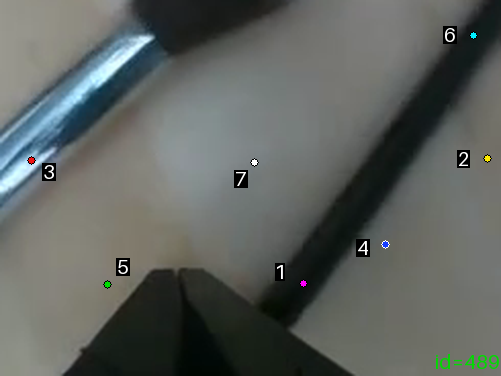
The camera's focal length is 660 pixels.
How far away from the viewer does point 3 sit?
0.097 m.
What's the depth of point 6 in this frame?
0.092 m.
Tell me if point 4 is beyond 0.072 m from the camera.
Yep.
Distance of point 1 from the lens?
0.098 m.
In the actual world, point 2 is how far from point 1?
0.030 m.
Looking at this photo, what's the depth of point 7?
0.097 m.
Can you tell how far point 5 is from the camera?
0.102 m.
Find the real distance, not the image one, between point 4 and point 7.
0.021 m.
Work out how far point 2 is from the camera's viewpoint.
0.095 m.
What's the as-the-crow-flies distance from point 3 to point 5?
0.023 m.
